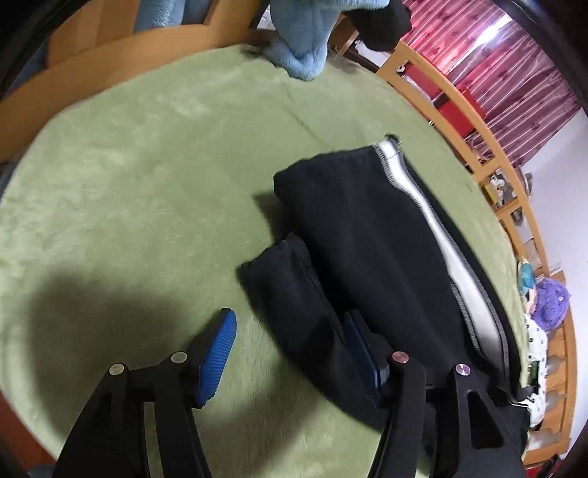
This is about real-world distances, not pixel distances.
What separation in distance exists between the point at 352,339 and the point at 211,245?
3.63 inches

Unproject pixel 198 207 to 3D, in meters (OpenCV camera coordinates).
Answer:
(-0.058, -0.030, 0.132)

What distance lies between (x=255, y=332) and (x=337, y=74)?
68.0 cm

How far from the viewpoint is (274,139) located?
0.659 ft

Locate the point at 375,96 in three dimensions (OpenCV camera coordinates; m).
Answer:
(0.265, -0.500, 0.542)

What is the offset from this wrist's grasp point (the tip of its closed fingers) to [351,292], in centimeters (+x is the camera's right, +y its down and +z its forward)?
(3.7, -1.2, 0.2)

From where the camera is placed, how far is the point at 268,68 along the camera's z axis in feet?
0.922

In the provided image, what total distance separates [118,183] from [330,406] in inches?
7.63

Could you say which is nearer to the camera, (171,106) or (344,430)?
(344,430)

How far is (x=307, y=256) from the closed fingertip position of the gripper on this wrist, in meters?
0.037

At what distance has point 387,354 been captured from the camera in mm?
77

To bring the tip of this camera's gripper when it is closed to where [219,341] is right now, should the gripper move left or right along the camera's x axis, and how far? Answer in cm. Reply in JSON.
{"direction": "left", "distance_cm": 3.0}

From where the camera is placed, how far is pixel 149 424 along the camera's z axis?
0.230 ft

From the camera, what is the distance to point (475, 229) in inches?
18.64

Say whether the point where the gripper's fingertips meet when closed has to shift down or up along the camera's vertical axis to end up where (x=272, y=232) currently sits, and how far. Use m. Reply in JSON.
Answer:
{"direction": "up", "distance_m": 0.051}

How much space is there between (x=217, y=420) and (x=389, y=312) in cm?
12.0

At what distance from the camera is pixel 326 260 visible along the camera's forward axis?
13.7cm

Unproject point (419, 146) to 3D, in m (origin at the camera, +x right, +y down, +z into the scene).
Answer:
(0.349, -0.296, 0.490)

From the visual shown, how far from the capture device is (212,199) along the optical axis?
139 mm

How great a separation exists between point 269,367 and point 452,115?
2.281 m

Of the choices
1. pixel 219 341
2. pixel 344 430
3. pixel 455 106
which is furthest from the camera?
pixel 455 106

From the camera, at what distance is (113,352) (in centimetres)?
7.7

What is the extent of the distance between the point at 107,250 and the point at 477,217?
858mm

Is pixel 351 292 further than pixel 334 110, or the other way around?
pixel 334 110

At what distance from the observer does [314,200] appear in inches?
5.66

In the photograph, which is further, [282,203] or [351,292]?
[282,203]

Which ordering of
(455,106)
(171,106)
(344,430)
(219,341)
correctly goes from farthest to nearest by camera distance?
(455,106) > (171,106) > (344,430) > (219,341)
